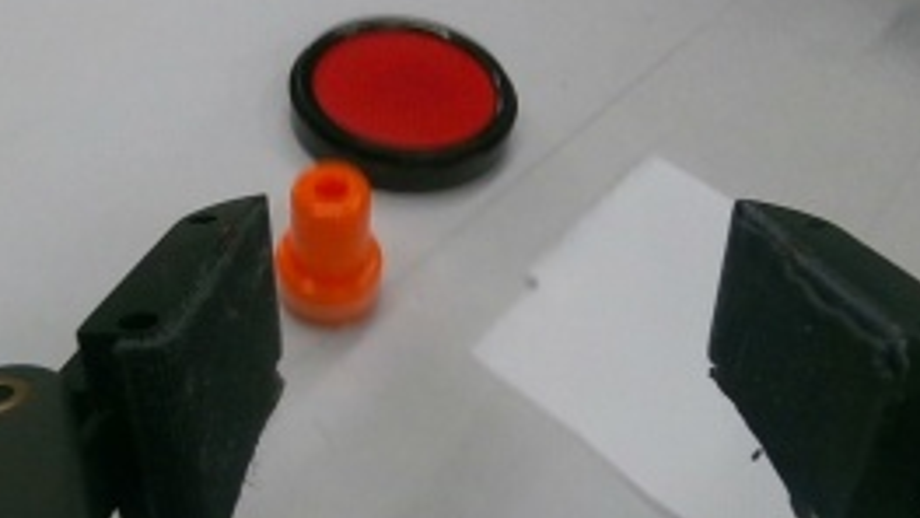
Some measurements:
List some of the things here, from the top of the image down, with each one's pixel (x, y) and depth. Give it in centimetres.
red black round disc: [411, 103], 22.5 cm
orange plastic peg: [330, 264], 17.7 cm

